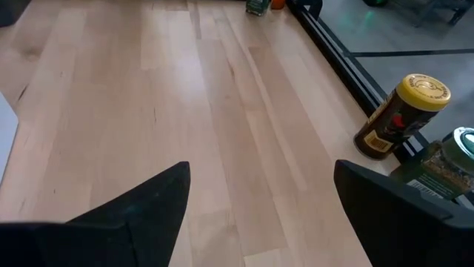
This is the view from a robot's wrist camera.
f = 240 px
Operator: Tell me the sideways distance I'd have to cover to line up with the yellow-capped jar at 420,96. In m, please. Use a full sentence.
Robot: Relative to the jaws, the side-to-side position of the yellow-capped jar at 420,96 is 0.181 m to the right.
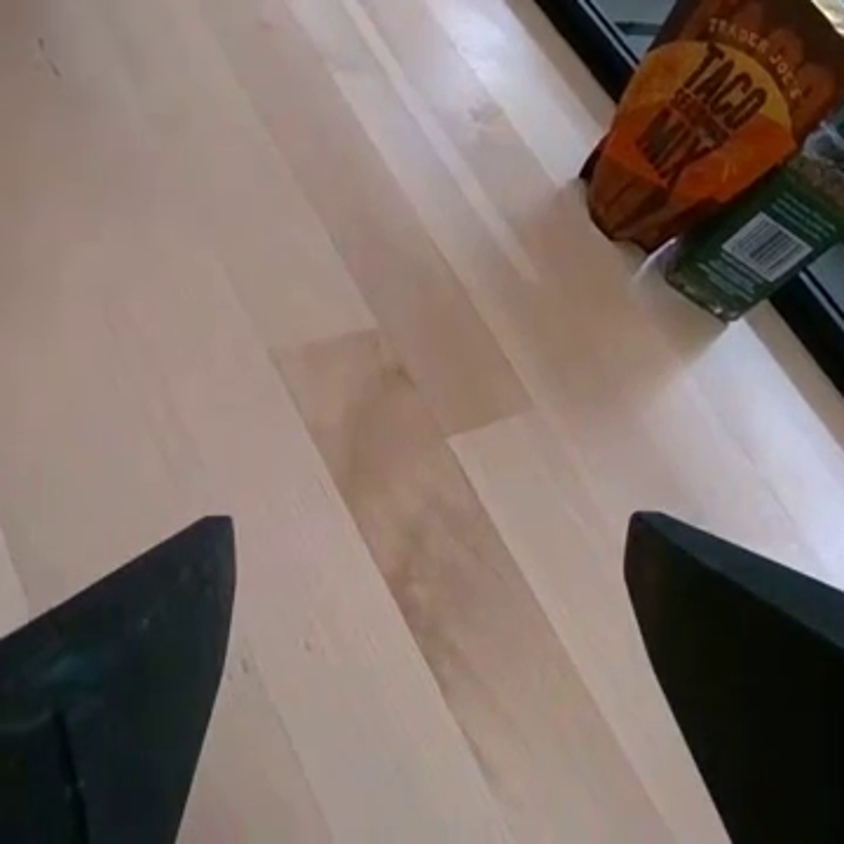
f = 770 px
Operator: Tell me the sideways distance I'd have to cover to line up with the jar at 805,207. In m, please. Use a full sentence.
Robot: Relative to the jaws, the side-to-side position of the jar at 805,207 is 0.176 m to the right.
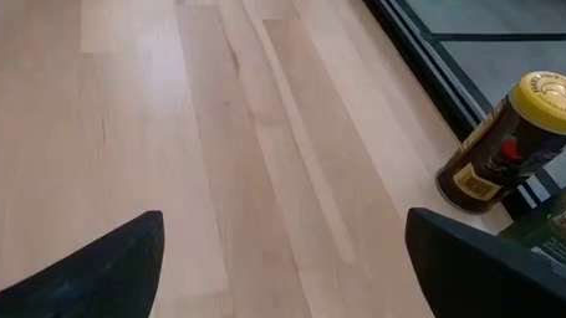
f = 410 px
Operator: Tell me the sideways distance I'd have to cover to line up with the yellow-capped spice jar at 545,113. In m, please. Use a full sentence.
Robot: Relative to the jaws, the side-to-side position of the yellow-capped spice jar at 545,113 is 0.178 m to the right.
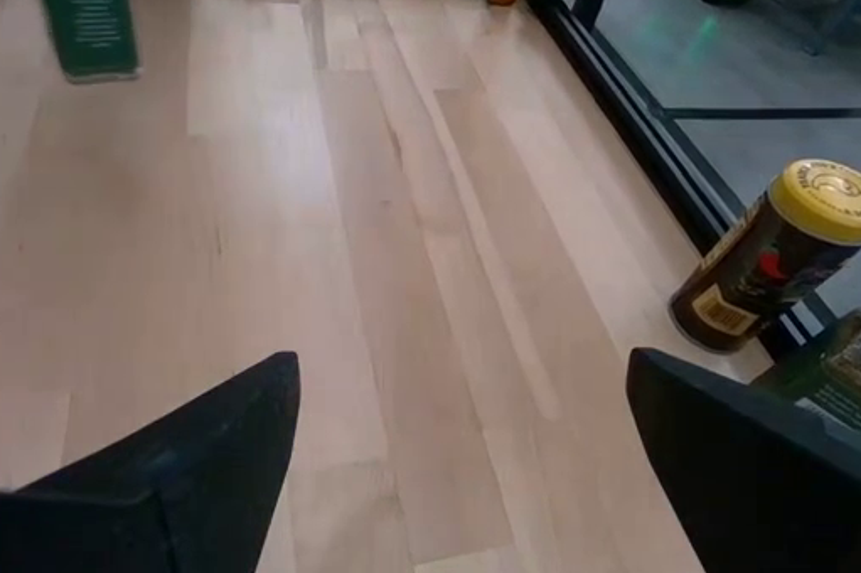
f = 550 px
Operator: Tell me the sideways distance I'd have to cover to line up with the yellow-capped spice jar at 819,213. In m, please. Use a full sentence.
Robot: Relative to the jaws, the side-to-side position of the yellow-capped spice jar at 819,213 is 0.179 m to the right.
